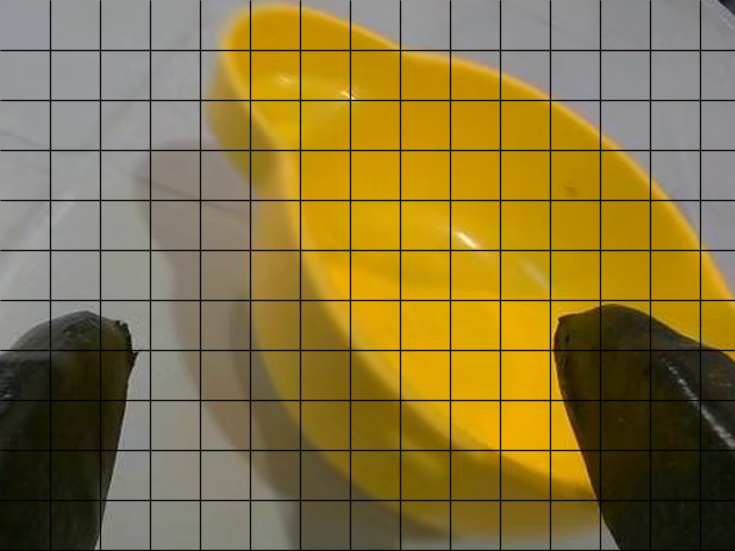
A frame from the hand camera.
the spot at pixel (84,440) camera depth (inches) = 3.1
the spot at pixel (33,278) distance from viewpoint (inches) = 5.4
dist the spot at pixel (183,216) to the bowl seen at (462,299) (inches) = 3.3
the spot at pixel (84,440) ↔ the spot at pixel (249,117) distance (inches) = 3.1
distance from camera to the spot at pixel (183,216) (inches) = 6.5
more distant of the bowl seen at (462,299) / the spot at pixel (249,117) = bowl seen at (462,299)
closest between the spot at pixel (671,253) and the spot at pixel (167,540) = spot at pixel (167,540)
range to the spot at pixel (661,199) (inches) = 7.6
